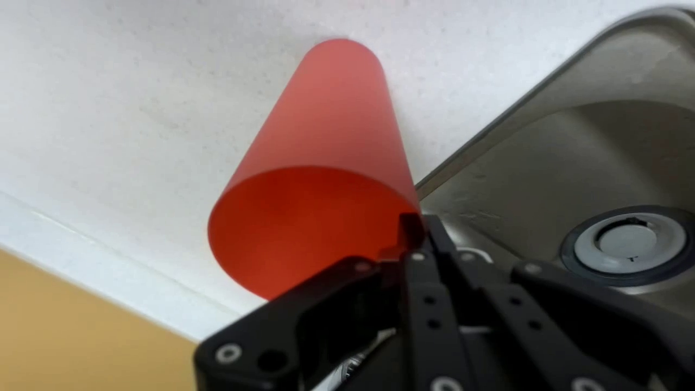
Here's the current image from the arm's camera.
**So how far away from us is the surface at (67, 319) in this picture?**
Around 0.449 m.

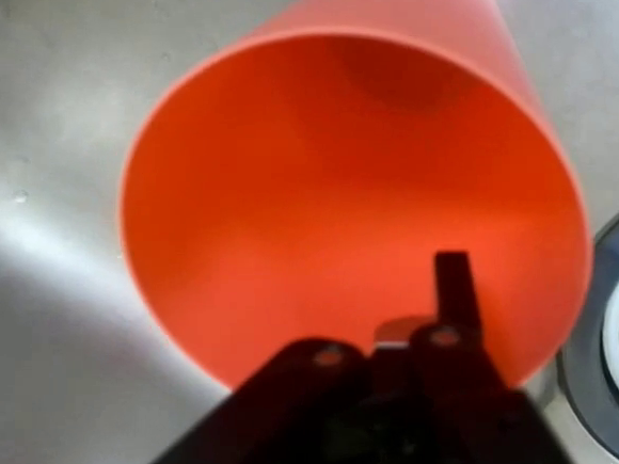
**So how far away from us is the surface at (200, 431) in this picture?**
Around 0.105 m.

